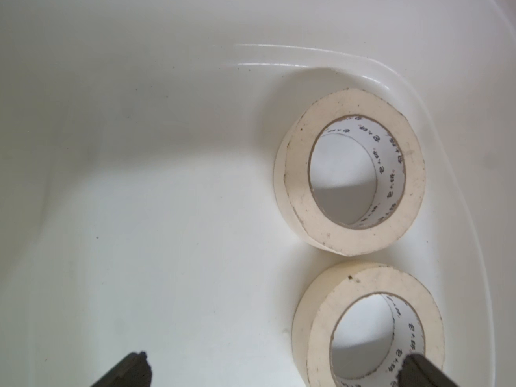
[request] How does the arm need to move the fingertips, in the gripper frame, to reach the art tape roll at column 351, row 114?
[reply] It's 5.7 cm to the right, 6.3 cm up and 14.5 cm forward.
